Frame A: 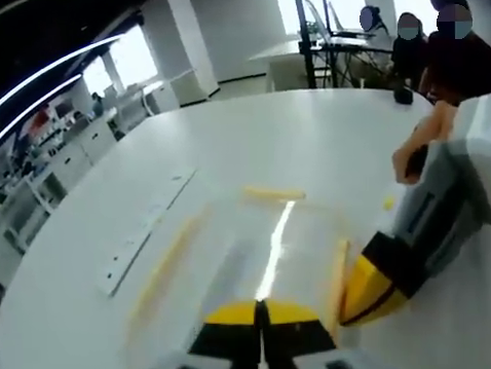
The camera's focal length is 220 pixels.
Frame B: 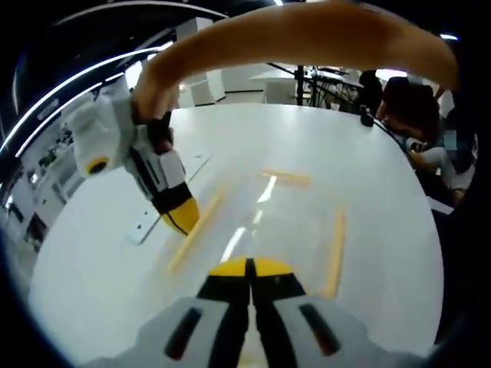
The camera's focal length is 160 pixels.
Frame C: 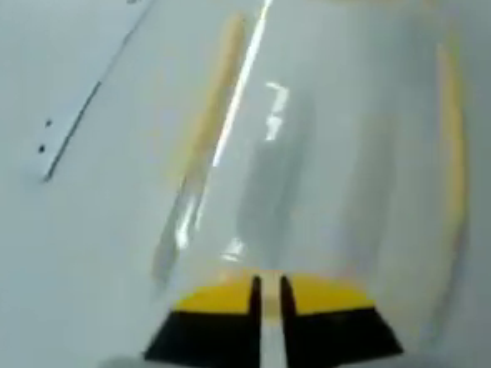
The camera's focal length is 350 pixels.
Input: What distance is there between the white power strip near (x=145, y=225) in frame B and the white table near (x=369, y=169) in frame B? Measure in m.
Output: 0.49 m
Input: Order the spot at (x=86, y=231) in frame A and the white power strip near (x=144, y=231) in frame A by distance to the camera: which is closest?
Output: the white power strip near (x=144, y=231) in frame A
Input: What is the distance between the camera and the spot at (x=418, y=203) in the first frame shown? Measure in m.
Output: 0.09 m
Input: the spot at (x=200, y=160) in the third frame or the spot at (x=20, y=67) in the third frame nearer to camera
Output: the spot at (x=200, y=160) in the third frame
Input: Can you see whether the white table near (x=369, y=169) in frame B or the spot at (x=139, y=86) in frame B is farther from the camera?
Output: the white table near (x=369, y=169) in frame B
